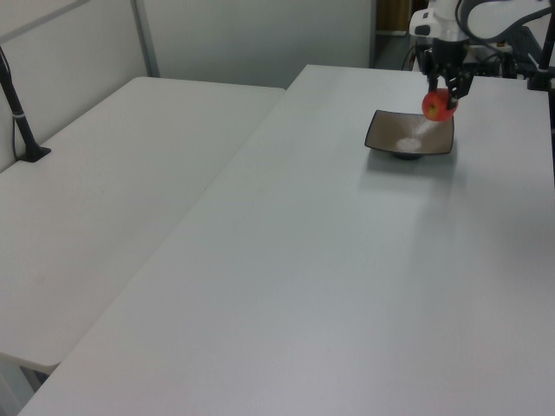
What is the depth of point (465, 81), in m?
1.133
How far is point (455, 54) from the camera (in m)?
1.113
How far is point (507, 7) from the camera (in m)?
0.905
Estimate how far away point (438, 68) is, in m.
1.182
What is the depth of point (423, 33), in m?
1.102
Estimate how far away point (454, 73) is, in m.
1.146
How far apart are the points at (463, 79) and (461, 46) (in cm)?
6.8
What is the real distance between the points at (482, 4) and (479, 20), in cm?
2.6
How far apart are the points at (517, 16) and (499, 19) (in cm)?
2.8
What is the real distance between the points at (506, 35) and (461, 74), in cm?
19.5
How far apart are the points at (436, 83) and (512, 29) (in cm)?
32.1
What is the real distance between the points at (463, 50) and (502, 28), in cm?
18.6
